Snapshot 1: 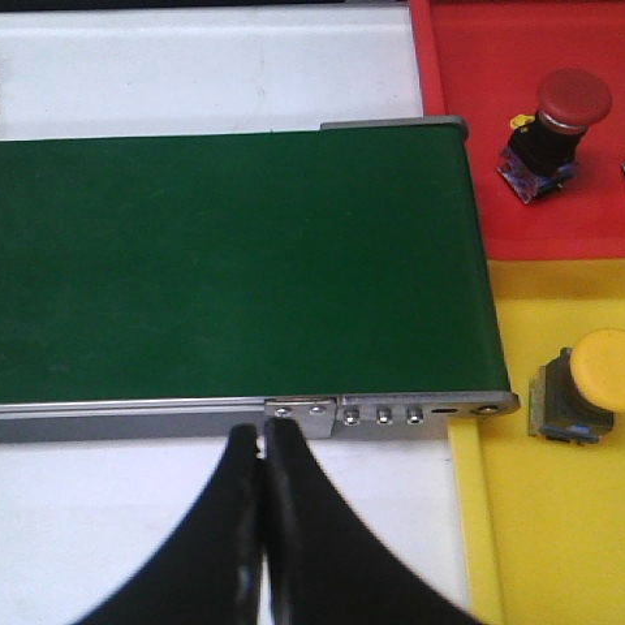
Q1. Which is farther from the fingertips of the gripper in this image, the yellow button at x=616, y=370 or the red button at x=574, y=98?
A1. The red button

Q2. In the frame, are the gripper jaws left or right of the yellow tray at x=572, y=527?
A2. Left

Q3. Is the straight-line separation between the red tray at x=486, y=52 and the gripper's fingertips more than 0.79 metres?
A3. No

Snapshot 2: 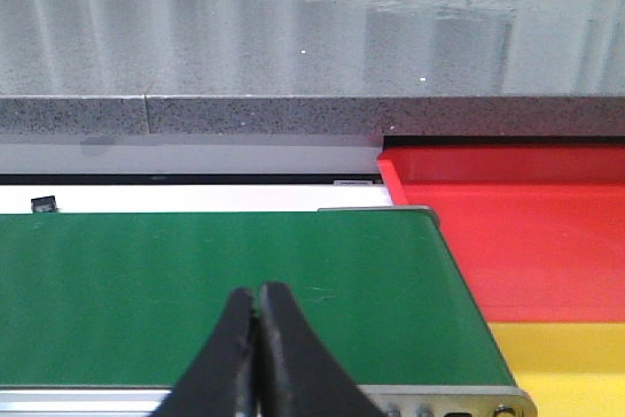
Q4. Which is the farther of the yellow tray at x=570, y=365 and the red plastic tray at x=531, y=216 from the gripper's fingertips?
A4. The red plastic tray

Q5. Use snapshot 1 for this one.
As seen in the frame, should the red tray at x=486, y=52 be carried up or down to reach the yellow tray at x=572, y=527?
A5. Down

